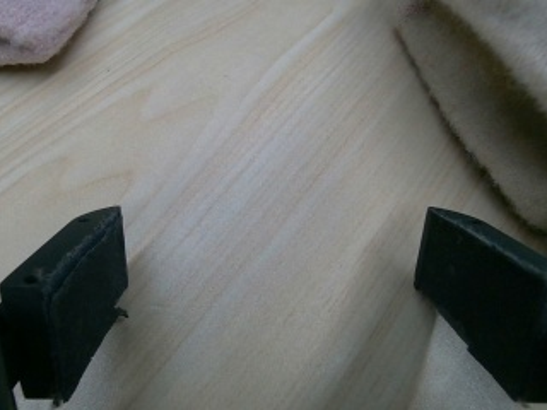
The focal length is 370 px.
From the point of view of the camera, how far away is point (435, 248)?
0.088 meters

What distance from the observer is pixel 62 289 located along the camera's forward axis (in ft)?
0.189

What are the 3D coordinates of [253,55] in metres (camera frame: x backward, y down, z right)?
(-0.145, -0.059, -0.008)

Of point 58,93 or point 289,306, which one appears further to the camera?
point 58,93

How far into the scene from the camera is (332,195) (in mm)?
118

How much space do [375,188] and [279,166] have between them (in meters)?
0.031

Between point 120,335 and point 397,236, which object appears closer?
point 120,335

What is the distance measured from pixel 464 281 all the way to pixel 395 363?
0.030m

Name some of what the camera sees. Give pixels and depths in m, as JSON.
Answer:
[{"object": "cream glove", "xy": [527, 84], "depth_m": 0.112}]

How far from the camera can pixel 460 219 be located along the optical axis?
0.085m

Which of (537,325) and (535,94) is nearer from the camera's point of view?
(537,325)

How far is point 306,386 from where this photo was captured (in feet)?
0.300

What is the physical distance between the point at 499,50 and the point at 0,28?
157 mm

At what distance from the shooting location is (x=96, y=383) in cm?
8.7

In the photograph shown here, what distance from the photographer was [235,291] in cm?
10.1

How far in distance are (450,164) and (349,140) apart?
33mm

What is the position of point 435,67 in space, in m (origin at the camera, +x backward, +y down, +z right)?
(-0.138, -0.049, 0.058)

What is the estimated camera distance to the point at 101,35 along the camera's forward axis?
0.145m
